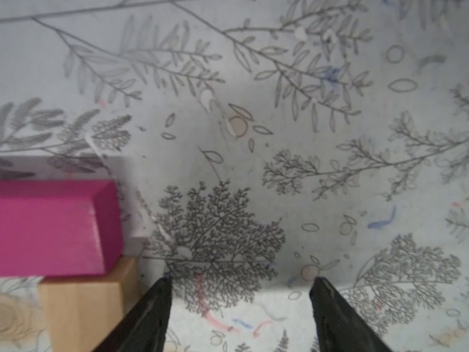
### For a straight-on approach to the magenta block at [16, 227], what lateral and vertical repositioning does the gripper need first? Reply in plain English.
Translate 7.4 centimetres left and 4.0 centimetres up.

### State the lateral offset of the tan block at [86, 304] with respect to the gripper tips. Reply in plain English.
5.9 centimetres left or so.

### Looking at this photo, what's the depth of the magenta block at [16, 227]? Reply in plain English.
I'd estimate 7.0 centimetres.

